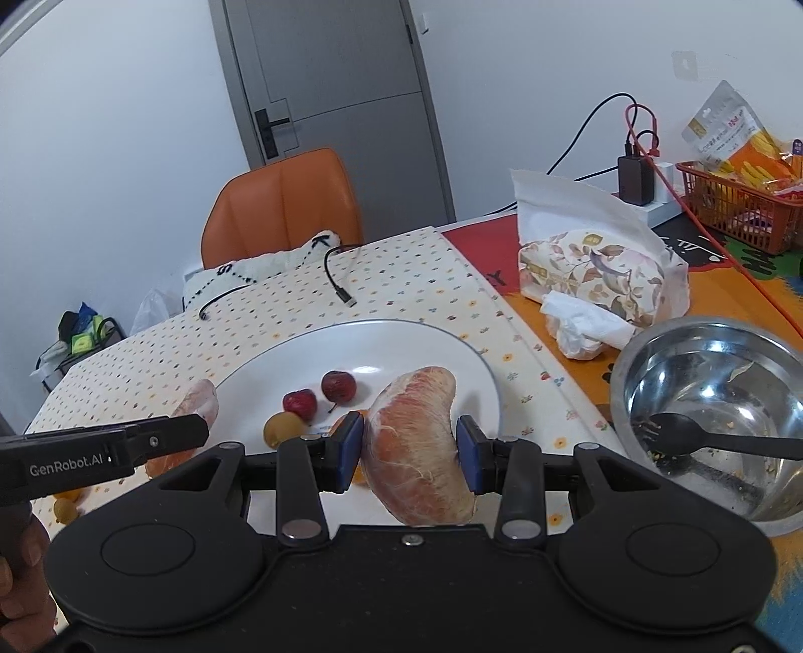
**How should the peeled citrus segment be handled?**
Gently, without squeezing or tearing it.

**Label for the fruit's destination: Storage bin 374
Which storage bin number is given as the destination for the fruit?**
Storage bin 374.

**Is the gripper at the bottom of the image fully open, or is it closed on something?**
The gripper is closed on an object held between its jaws.

**Is the width of the cherries @ (339, 386) above 5 centimeters? Yes or no?**
no

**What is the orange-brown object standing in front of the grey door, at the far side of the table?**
It is a chair with an orange-brown backrest.

**Does the tissue pack @ (597, 271) or the small yellow-brown fruit @ (284, 427) sit farther from the camera?**
The tissue pack is more distant.

